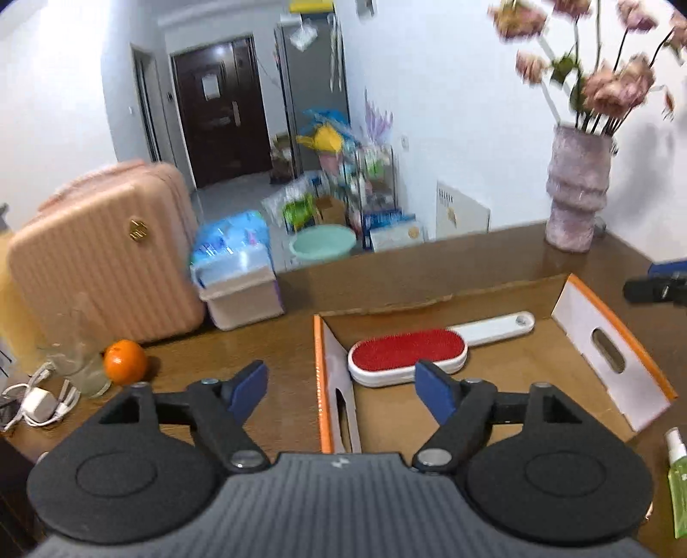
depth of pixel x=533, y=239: 1.9 feet.
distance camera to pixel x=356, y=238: 6.5 feet.
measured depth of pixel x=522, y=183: 3.0 feet.
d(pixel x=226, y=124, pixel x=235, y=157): 1.7 feet.
